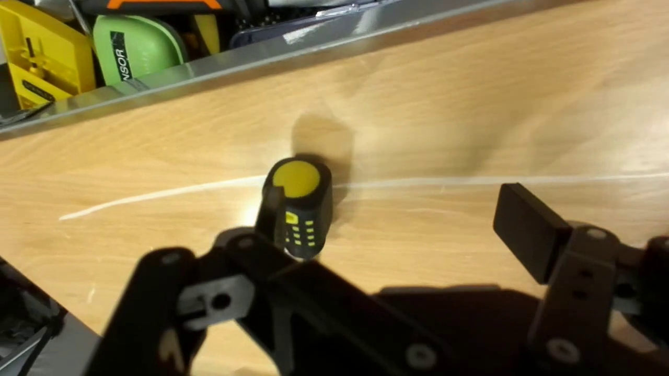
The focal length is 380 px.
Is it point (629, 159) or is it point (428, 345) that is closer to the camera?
point (428, 345)

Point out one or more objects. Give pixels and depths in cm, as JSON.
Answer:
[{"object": "bare grey metal plate", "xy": [235, 298], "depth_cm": 10.5}]

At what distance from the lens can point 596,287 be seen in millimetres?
85

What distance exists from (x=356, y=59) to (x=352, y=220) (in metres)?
0.104

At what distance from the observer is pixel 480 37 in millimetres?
167

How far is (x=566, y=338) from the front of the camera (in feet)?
0.235

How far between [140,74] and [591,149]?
11.78 inches

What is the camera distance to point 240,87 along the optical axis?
209 mm

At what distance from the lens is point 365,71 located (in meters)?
0.187

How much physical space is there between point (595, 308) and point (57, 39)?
0.400 m

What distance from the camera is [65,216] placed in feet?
1.076

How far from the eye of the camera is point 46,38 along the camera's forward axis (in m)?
0.321

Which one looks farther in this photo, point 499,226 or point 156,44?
point 156,44

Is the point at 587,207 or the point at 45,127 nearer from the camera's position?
the point at 587,207

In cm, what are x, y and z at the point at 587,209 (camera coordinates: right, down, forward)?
(13.1, 1.0, 20.0)

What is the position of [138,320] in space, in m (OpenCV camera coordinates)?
(-0.042, 0.028, 0.082)

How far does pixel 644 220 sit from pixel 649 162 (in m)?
0.035

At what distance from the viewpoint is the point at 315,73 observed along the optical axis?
0.635 ft
